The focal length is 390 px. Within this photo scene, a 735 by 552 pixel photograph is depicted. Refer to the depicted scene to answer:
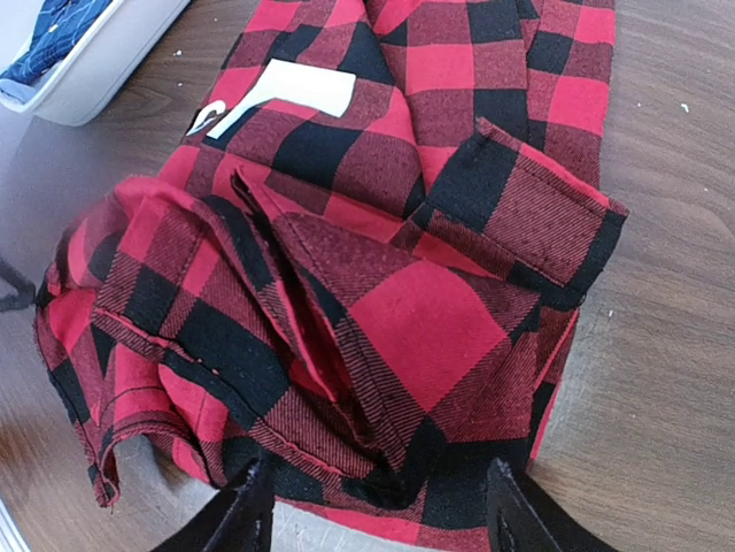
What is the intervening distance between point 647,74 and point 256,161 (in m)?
0.235

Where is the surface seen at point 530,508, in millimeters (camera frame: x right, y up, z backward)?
(32, -48, -65)

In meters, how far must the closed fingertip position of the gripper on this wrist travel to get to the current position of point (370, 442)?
0.028

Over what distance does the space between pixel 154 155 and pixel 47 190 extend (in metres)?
0.199

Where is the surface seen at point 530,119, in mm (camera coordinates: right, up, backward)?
(79, 78, -176)

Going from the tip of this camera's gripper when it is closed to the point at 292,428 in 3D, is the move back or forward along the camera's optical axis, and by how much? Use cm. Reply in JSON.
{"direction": "forward", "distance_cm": 2.4}

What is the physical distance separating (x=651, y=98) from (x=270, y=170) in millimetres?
219

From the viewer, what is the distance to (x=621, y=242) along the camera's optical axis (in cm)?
15.7

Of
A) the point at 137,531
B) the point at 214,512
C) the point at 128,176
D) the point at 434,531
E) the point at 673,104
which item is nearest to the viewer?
the point at 214,512

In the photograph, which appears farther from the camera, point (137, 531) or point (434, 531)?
point (137, 531)

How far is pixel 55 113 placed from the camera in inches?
10.92

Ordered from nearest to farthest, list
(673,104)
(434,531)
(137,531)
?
(434,531), (673,104), (137,531)

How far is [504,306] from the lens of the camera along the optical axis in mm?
130

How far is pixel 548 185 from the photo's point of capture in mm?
128

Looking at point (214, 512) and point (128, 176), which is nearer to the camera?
point (214, 512)

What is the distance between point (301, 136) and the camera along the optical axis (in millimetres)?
191

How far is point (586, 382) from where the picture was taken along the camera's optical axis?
14.8 cm

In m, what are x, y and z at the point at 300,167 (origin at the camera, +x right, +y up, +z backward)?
(-0.036, 0.053, -0.186)

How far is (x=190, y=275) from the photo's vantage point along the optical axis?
111mm

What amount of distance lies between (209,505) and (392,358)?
0.209 feet

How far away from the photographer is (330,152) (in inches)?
7.18

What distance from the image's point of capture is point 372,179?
17.2 centimetres

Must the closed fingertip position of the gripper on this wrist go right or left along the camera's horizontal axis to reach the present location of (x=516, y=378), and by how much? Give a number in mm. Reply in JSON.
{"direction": "right", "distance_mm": 49}

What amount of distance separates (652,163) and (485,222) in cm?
11.1

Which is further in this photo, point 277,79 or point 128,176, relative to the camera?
point 128,176

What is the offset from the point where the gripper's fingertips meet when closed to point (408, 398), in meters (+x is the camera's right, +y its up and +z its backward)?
(0.008, 0.018, -0.017)

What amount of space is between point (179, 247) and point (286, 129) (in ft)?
0.366
